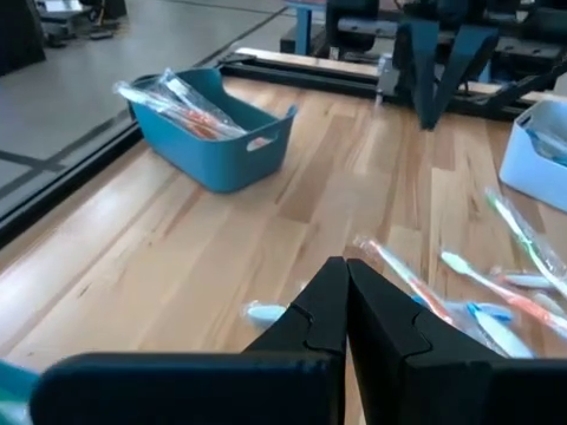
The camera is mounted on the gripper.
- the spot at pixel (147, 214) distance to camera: 43 cm
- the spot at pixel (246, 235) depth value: 41 cm
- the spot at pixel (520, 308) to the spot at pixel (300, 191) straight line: 27 cm
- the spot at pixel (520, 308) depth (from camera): 33 cm
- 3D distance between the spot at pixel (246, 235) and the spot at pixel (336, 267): 32 cm
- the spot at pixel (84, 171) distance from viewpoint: 48 cm
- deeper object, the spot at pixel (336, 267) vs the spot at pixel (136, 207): the spot at pixel (136, 207)
